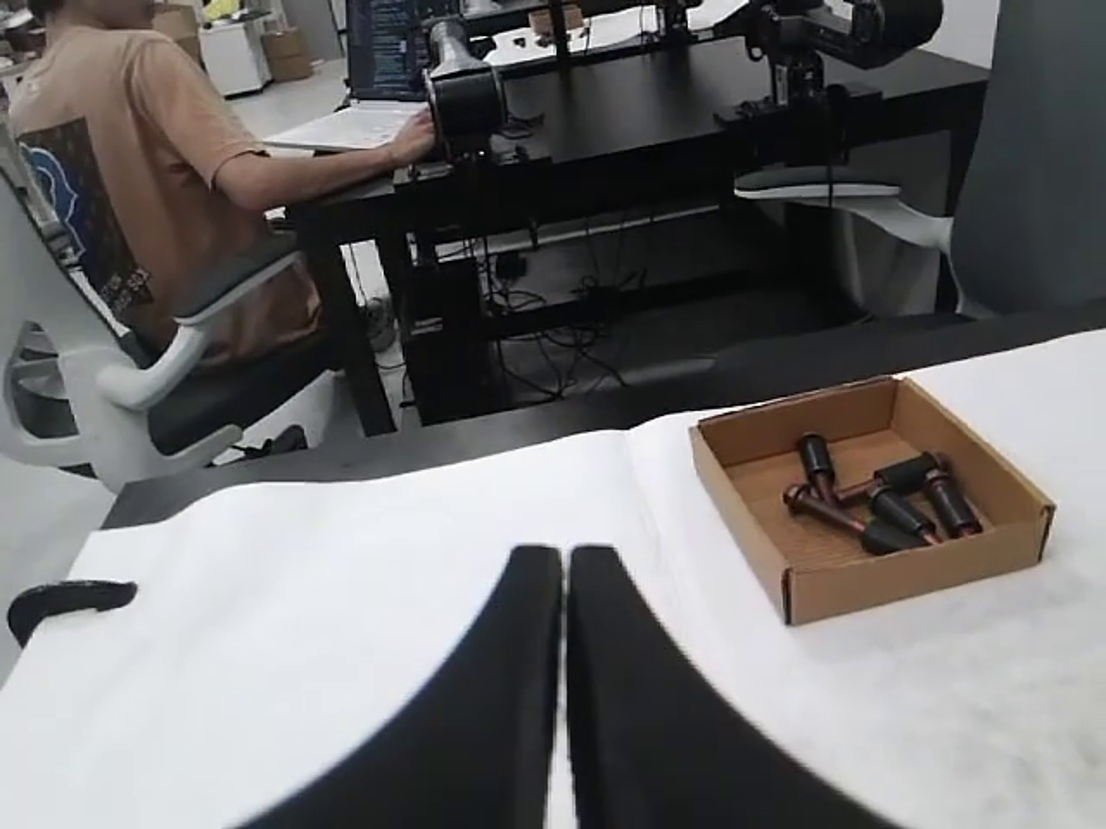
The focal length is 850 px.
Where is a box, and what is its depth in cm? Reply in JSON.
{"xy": [899, 560], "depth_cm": 45.3}
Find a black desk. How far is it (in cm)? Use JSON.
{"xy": [692, 121], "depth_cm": 145.3}
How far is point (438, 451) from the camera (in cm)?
67.2
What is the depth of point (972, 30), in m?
1.46
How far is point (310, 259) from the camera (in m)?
1.42
